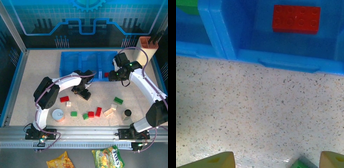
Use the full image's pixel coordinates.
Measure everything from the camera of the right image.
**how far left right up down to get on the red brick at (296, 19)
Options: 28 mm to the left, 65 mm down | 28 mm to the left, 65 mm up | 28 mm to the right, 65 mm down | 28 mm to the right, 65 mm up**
28 mm to the right, 65 mm up

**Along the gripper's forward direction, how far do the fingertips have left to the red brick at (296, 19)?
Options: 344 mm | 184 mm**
184 mm

